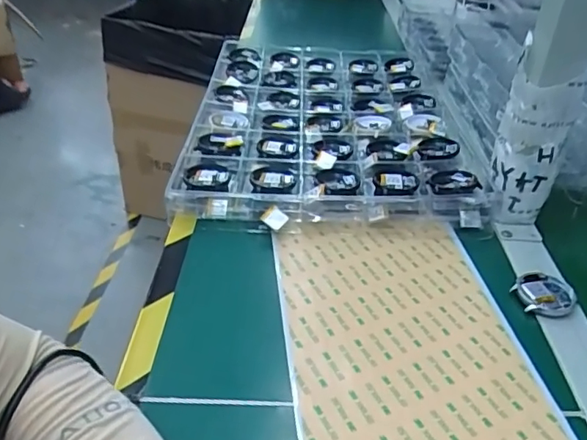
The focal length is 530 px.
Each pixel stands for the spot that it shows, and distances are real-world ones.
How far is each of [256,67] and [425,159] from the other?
315 millimetres

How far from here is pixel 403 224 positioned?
0.493m

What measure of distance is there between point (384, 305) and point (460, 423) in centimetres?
10.8

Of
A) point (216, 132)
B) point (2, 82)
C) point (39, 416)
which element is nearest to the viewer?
point (39, 416)

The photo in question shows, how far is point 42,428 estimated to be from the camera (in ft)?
0.797

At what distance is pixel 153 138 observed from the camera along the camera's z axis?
158.8 cm

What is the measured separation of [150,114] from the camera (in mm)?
1545

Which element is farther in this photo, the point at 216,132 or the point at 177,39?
the point at 177,39

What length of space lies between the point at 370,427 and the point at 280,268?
0.157 meters

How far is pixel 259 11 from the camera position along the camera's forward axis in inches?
53.40

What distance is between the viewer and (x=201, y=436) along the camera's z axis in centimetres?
32.3

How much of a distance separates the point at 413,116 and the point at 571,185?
19.4 centimetres

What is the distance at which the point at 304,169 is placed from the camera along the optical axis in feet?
1.764

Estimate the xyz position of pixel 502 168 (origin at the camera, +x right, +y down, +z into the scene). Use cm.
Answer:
(19.0, -4.7, 48.0)

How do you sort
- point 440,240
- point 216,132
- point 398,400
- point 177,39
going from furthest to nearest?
point 177,39
point 216,132
point 440,240
point 398,400

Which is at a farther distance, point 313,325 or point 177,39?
point 177,39

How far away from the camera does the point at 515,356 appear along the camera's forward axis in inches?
14.71

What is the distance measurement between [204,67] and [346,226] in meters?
0.935

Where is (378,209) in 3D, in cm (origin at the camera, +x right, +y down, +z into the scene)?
(7.7, -1.0, 48.6)

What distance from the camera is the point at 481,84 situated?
0.607 m

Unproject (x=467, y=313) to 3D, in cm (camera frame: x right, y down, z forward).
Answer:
(13.3, 7.1, 40.4)

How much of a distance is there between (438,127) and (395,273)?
0.767 feet

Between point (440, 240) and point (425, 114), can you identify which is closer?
point (440, 240)
